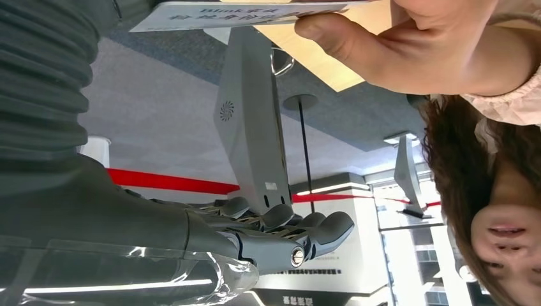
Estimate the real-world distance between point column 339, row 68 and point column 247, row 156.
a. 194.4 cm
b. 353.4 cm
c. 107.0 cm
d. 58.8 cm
d
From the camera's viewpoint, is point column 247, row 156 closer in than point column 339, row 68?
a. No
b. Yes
a
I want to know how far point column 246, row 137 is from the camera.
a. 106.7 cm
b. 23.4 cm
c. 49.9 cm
a
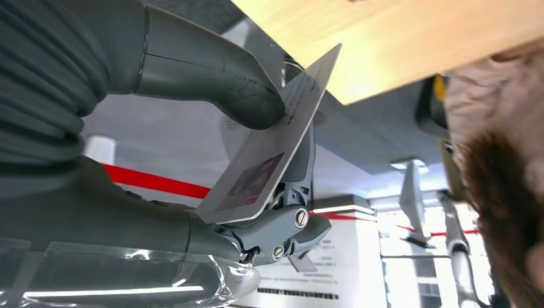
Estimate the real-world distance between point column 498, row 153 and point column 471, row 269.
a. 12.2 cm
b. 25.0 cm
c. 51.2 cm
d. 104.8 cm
d
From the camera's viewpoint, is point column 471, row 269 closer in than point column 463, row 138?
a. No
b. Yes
a
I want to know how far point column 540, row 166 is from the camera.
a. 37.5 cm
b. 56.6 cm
b
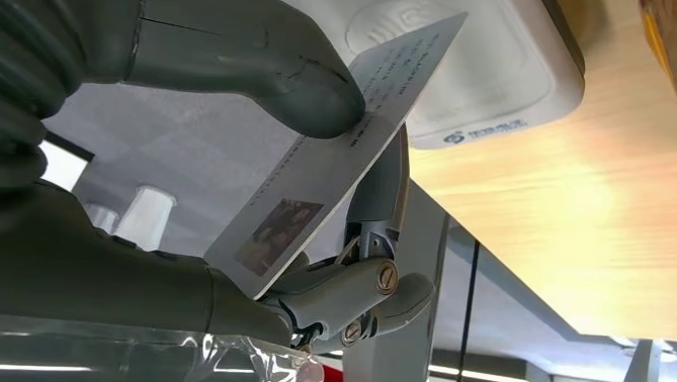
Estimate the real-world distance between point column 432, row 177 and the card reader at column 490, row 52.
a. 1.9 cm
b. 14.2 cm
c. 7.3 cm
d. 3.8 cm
b
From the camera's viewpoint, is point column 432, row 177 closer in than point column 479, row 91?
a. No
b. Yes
a
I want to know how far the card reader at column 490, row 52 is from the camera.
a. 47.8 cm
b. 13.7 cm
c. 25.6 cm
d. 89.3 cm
b
